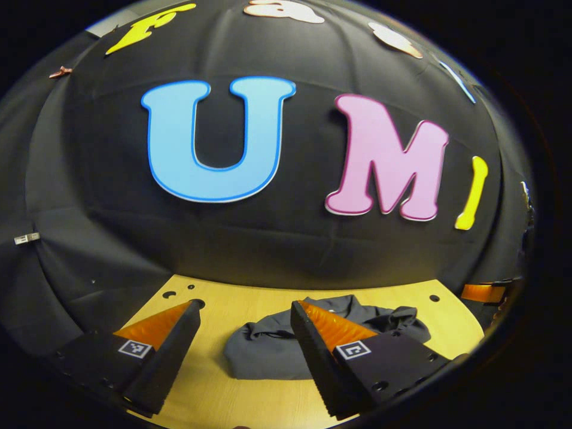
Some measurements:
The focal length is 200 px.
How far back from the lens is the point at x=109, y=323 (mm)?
approx. 360mm
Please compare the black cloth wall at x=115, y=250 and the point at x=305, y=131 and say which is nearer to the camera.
the point at x=305, y=131
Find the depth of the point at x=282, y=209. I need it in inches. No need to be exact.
approx. 16in
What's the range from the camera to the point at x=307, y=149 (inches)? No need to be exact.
approx. 14in
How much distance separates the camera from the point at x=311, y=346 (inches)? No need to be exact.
approx. 3in
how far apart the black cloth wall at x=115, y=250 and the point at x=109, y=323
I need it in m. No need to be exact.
approx. 0.36m
